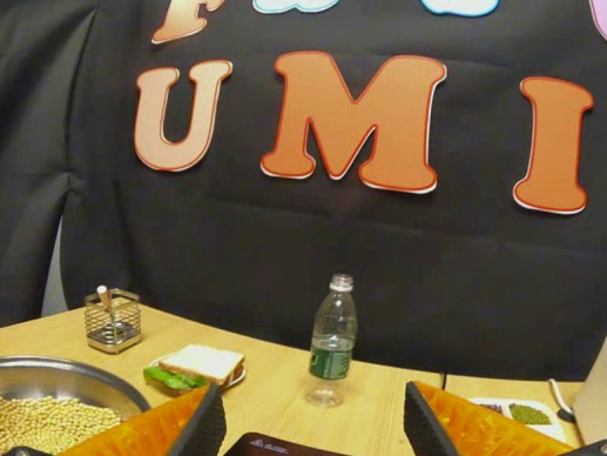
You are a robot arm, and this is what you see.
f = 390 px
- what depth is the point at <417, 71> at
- 25.1in
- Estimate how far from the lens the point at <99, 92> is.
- 35.1in
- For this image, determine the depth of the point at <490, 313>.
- 26.0in
